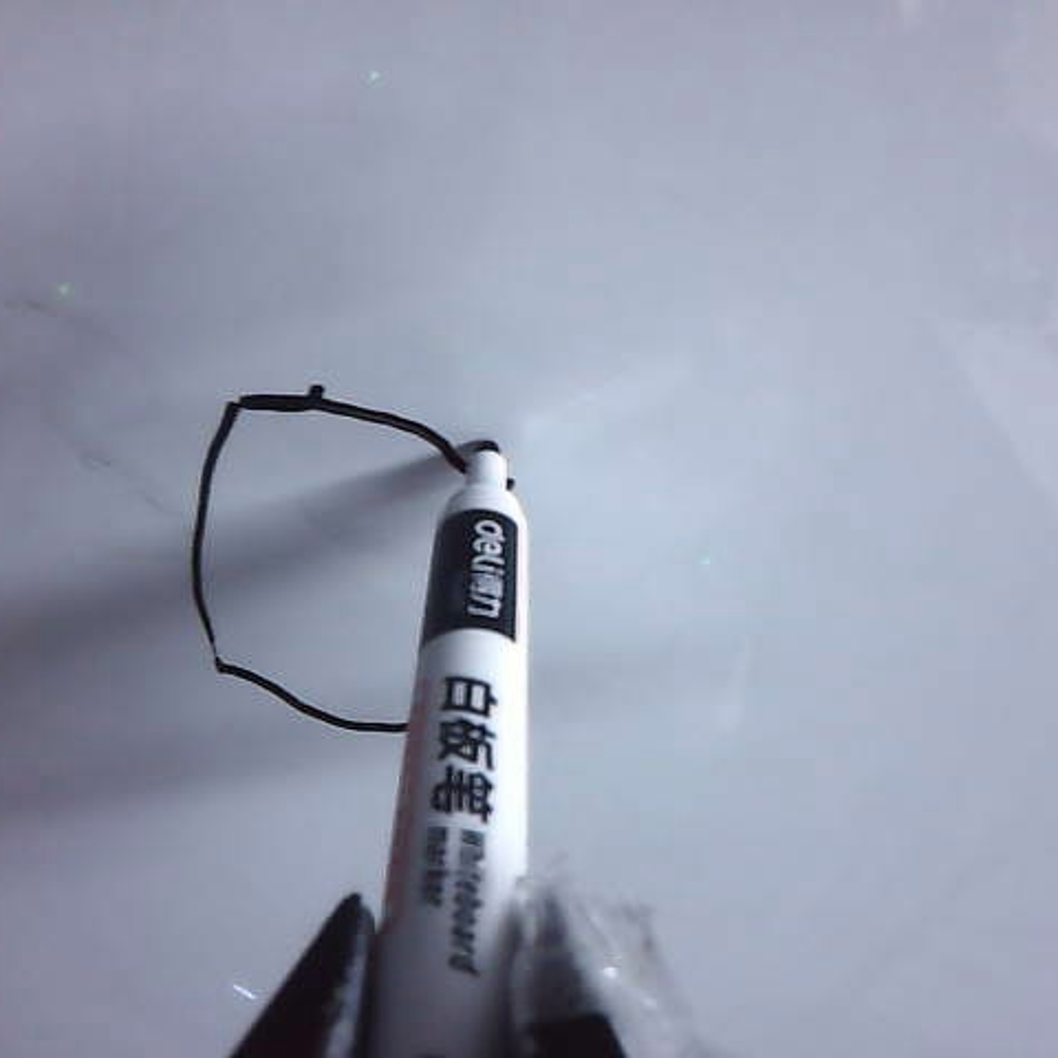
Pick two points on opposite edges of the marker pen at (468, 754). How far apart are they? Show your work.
Real size: about 1.2 cm
Edge pixels: (406, 747), (526, 761)
Size in pixels = sqrt((526 - 406)^2 + (761 - 747)^2) = 121 px
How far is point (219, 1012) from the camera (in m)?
0.283
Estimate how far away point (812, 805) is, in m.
0.207
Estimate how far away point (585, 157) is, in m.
0.160
